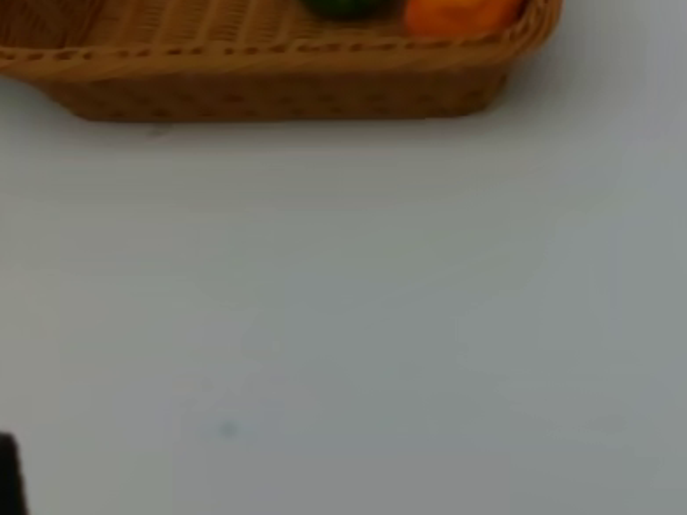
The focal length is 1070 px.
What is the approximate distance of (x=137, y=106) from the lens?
21.78 inches

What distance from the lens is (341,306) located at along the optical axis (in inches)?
19.00

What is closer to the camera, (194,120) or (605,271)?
(605,271)

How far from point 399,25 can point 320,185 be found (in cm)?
12.1

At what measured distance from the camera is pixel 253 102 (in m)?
0.54

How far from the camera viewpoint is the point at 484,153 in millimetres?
534

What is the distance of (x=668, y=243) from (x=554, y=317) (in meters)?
0.07

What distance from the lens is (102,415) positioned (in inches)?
18.17

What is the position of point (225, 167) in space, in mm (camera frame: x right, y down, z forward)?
(-60, -46, 548)

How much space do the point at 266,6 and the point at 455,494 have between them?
32.7cm

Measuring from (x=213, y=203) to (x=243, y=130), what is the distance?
2.03 inches

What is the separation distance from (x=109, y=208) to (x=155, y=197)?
0.02 meters

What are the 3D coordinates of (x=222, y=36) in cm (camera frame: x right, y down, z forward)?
(-6.9, -12.6, 60.9)

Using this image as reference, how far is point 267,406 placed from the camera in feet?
1.49

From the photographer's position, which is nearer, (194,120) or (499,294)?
(499,294)

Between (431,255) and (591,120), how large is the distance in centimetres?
11.9

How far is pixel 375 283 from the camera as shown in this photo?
48.8 cm

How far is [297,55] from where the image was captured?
0.50m

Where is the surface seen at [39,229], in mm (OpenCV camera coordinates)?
(-148, -14, 536)

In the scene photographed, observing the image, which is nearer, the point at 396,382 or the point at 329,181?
the point at 396,382

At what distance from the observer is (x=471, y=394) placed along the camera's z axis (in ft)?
1.46
